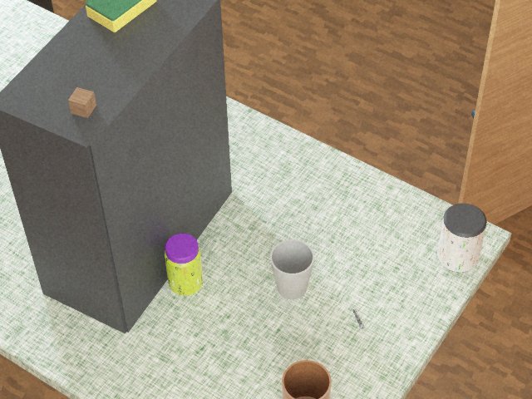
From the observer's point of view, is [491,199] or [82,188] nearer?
[82,188]

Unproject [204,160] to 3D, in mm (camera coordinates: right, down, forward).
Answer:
(-106, -66, 1952)

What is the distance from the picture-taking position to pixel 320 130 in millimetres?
3245

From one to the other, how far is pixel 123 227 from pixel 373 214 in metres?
0.532

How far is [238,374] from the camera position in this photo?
1.886 metres

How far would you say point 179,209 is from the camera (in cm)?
193.8

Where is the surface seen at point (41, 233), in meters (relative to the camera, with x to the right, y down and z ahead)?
(-0.359, 0.054, 1.826)

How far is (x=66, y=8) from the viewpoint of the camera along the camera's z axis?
3.590 m

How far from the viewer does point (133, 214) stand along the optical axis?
70.05 inches

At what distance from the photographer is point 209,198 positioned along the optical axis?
2.038 metres

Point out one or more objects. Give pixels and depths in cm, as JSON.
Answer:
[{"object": "cube", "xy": [82, 102], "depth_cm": 158.7}, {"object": "jar", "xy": [184, 264], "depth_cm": 191.4}]

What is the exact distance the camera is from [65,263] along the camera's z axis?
6.113ft

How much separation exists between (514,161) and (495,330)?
42.2cm

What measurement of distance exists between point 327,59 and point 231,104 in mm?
1203

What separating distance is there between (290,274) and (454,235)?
287 mm

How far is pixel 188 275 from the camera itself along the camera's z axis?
76.18 inches

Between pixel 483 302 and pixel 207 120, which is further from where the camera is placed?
pixel 483 302
